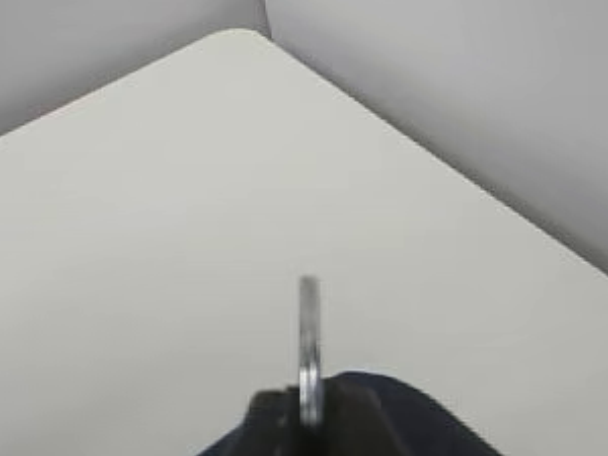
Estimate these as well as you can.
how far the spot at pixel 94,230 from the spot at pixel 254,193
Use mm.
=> My estimate is 103 mm.
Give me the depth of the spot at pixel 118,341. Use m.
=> The spot at pixel 118,341 sits about 0.537 m away.
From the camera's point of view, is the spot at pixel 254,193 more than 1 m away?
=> no
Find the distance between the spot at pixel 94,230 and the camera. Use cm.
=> About 62.0 cm.
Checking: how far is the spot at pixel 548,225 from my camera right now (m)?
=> The spot at pixel 548,225 sits about 0.584 m away.
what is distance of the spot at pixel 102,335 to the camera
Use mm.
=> Depth: 543 mm.
